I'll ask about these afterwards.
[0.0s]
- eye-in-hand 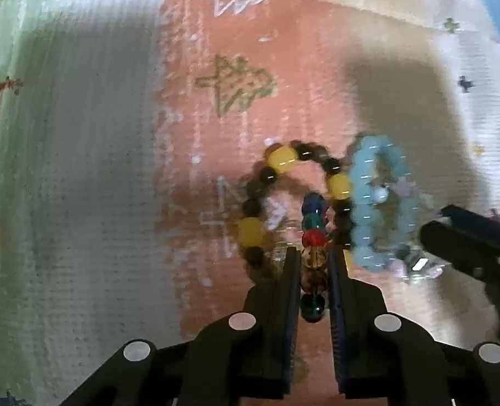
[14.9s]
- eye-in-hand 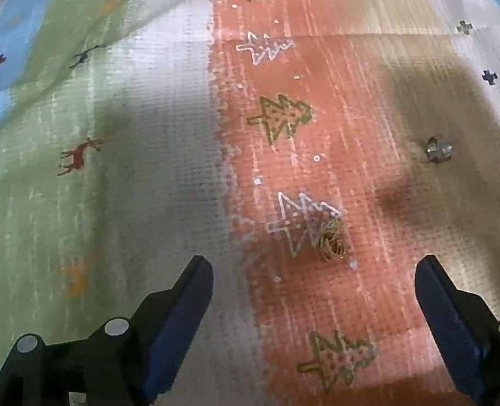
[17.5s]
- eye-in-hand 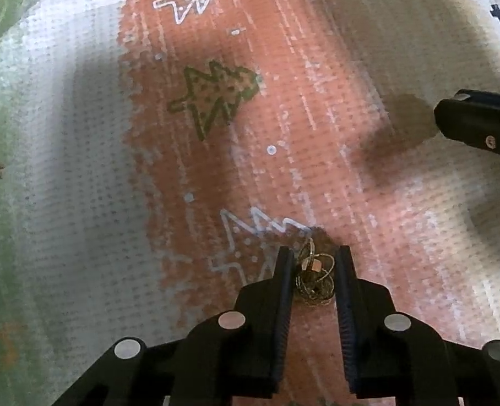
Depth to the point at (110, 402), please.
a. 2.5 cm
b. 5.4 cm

b

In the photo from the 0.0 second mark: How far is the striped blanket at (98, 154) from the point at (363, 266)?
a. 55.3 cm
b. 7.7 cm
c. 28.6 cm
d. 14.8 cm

d

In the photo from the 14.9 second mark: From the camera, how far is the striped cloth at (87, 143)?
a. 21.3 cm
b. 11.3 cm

a

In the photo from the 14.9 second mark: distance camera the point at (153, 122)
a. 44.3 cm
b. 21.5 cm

b

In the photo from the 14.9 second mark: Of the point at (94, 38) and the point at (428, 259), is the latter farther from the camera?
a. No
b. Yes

a

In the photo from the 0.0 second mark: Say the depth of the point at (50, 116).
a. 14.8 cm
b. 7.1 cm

a

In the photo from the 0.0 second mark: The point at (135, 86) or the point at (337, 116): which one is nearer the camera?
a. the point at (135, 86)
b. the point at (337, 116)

a

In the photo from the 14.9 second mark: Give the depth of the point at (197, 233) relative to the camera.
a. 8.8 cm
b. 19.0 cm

b

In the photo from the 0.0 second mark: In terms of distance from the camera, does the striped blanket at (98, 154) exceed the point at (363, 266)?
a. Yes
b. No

b

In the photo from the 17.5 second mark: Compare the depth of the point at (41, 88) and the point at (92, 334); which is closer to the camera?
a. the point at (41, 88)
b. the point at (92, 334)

b

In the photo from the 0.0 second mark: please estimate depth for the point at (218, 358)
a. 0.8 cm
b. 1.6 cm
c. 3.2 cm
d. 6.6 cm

d

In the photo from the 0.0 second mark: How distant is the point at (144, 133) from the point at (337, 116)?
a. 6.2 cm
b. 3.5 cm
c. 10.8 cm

c

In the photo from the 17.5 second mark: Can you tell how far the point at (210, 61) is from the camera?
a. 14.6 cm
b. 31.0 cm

a

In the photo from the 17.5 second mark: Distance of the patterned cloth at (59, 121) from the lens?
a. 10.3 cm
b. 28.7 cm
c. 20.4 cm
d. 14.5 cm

d

